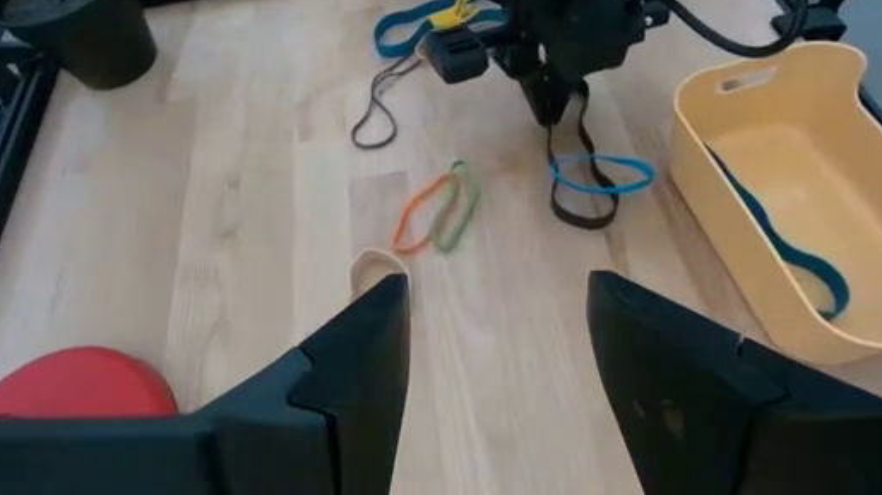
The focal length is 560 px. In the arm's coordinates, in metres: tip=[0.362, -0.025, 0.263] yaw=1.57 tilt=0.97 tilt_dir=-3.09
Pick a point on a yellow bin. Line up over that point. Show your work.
Yellow bin: pixel (857, 206)
Spot straight below the gripper: (501, 488)
Error right in the picture ≈ 0.266 m
Error up in the picture ≈ 0.174 m
Picture right, in the arm's axes = (cos(yaw), sin(yaw)) = (cos(1.57), sin(1.57)) = (0.001, 1.000)
Picture up, in the arm's axes = (-sin(yaw), cos(yaw)) = (-1.000, 0.001)
Move = error right × picture right + error up × picture up = 0.266 × (0.001, 1.000) + 0.174 × (-1.000, 0.001) = (-0.174, 0.266) m
New position = tip + move = (0.362, -0.025) + (-0.174, 0.266) = (0.188, 0.241) m
Distance to move = √((-0.174)² + 0.266²) = 0.318 m
Lined up to begin with (within 0.02 m)? 0.318 ≥ 0.02, so no
